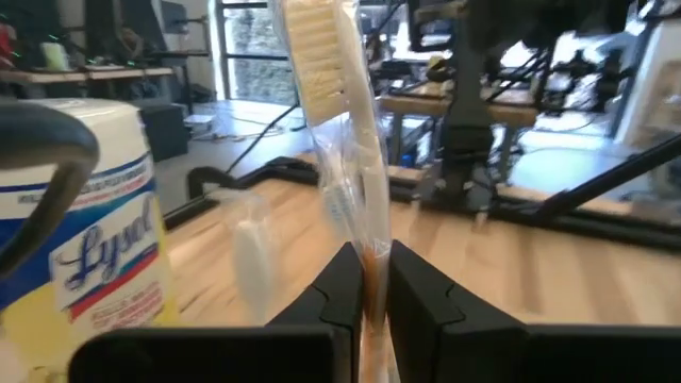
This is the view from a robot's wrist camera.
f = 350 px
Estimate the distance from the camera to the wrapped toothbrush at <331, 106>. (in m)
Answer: Roughly 0.08 m.
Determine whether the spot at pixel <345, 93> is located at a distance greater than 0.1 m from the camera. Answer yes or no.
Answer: No.
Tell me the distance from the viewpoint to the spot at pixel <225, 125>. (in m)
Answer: Roughly 4.34 m.
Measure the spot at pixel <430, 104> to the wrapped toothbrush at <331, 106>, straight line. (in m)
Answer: Roughly 1.74 m.
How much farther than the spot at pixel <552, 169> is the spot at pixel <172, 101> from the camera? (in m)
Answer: Roughly 0.97 m.
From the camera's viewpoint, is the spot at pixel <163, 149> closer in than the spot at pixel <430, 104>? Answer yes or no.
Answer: No.
